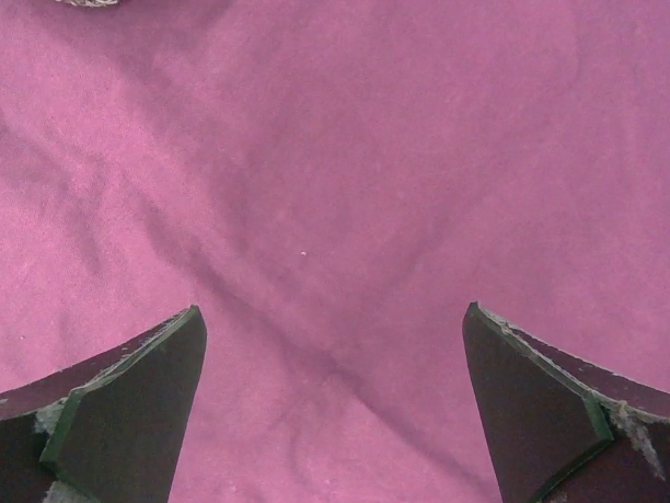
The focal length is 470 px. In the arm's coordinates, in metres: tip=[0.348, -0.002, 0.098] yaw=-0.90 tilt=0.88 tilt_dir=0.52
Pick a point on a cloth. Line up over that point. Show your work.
Cloth: at (332, 167)
Spot straight below the gripper: (303, 294)
Offset right in the picture ≈ 0.015 m
Offset up in the picture ≈ 0.064 m
Picture right, in the arm's axes = (cos(yaw), sin(yaw)) = (cos(-0.90), sin(-0.90)) = (0.622, -0.783)
Picture up, in the arm's axes = (-sin(yaw), cos(yaw)) = (0.783, 0.622)
Move = offset right · picture right + offset up · picture up = 0.015 · (0.622, -0.783) + 0.064 · (0.783, 0.622) = (0.059, 0.028) m
New position = tip + move = (0.348, -0.002) + (0.059, 0.028) = (0.407, 0.026) m
Distance to move = √(0.059² + 0.028²) = 0.065 m
Lined up before moving (within 0.02 m)? 0.065 ≥ 0.02, so no
